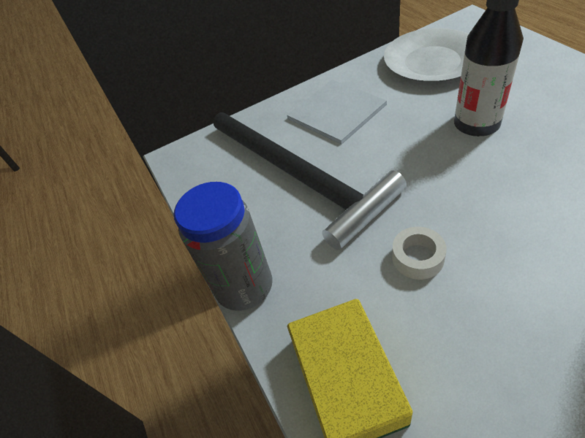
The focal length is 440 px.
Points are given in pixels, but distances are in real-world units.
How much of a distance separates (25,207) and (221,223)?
1.71 metres

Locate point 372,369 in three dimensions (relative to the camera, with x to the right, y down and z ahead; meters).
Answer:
(0.063, 0.119, 0.346)

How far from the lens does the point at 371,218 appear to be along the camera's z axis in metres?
0.47

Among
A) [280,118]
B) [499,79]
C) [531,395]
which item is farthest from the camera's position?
[280,118]

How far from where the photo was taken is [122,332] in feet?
4.26

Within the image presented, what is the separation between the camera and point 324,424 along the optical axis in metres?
0.33

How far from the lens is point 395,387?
0.34 metres

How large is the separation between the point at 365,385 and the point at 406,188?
0.25 meters

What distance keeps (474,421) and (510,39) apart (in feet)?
1.21

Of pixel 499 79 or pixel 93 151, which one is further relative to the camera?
pixel 93 151

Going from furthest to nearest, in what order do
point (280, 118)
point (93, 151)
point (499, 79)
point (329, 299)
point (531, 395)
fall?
point (93, 151) > point (280, 118) > point (499, 79) > point (329, 299) > point (531, 395)

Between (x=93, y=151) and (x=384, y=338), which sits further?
(x=93, y=151)

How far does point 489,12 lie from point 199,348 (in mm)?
1074

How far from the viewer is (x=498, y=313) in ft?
1.30

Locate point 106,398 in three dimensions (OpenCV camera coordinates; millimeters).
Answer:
(-412, 398, 971)

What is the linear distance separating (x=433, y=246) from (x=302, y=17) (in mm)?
586

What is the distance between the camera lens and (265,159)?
0.56 metres

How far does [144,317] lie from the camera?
132.0cm

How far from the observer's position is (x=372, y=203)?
0.47 m

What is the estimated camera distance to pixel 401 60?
65.9cm

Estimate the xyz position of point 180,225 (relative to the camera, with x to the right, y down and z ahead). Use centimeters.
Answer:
(-8.8, 0.6, 34.7)

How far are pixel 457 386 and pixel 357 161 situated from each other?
28.6 centimetres
